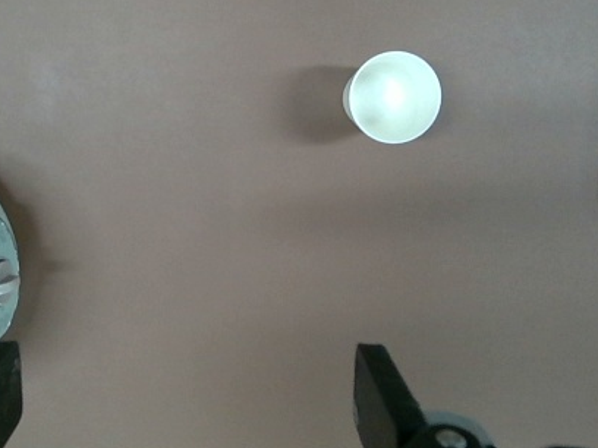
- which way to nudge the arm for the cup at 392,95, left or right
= right
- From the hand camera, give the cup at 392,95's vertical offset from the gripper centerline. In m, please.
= up: 0.089
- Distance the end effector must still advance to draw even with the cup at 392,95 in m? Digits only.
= 0.354
